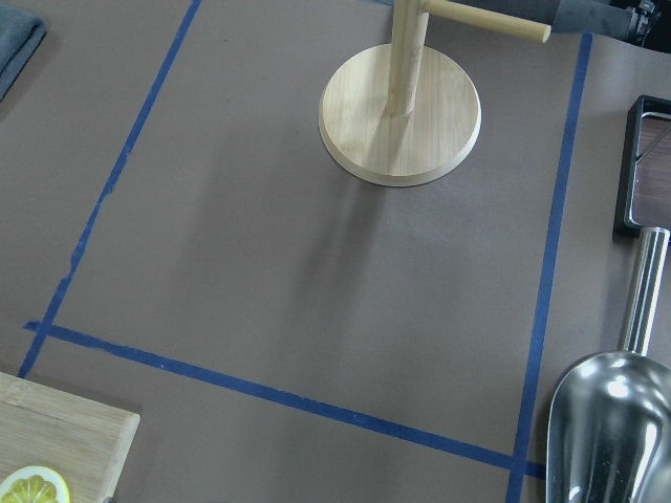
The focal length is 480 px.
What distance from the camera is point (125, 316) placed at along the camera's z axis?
1.358 ft

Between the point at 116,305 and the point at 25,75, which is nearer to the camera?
the point at 116,305

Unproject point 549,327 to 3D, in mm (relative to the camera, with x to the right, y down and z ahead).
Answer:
(172, 63, 391)

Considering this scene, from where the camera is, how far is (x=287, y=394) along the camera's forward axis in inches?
15.20

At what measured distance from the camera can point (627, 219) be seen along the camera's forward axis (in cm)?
40.4

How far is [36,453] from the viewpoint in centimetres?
36.8

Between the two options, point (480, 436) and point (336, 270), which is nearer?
point (480, 436)

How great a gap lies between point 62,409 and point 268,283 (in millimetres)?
187

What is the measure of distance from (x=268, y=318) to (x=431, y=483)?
0.179 m

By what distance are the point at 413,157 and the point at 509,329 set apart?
169 millimetres

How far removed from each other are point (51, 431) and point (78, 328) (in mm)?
83

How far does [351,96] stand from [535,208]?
0.196 m

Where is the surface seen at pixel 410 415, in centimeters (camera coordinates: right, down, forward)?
(5.7, 12.9, 37.6)

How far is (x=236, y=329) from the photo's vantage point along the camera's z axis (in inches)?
15.95

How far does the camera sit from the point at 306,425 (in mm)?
378

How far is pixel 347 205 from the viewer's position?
1.429 feet

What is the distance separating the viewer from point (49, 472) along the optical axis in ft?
1.174

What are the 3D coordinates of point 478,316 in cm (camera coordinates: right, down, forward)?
(11.6, 5.5, 39.7)

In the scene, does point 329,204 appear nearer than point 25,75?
Yes

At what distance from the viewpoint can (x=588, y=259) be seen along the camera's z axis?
0.408 metres

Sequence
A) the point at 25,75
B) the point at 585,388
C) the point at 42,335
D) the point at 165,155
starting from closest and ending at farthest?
1. the point at 585,388
2. the point at 42,335
3. the point at 165,155
4. the point at 25,75

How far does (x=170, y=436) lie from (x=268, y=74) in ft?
1.131

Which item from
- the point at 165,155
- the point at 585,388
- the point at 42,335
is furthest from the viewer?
the point at 165,155
